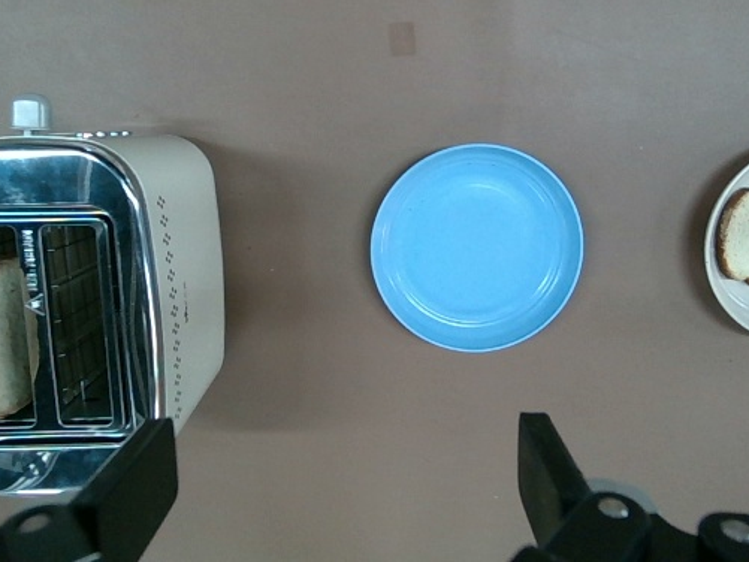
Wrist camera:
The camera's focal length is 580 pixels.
To center the toaster at [181, 250] on the gripper's axis, what sideways and vertical motion is required, in cm? Answer in a sentence.

Jog 14.4 cm left and 0.8 cm up.

How far does the camera sit from the toaster at [181, 250], in cm? Tell me briefly.

43.2 cm.

Say whether the blue plate at [476, 245] is left of the gripper.

no

